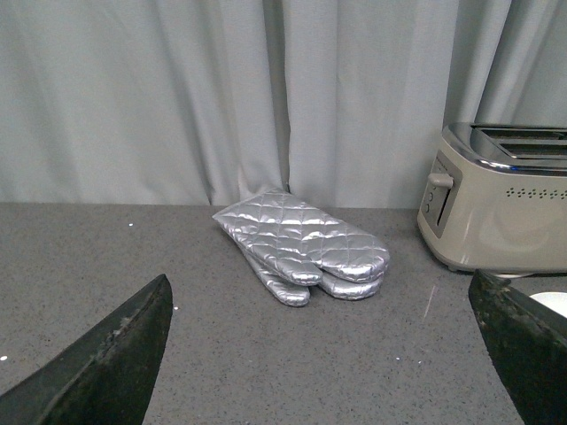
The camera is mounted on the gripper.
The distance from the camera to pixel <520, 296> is 0.084 m.
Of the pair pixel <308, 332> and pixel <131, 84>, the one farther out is pixel <131, 84>.
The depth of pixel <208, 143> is 0.623 m.
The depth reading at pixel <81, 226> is 0.614 m.
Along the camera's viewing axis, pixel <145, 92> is 0.566 m out.
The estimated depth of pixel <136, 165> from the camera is 0.639 m.
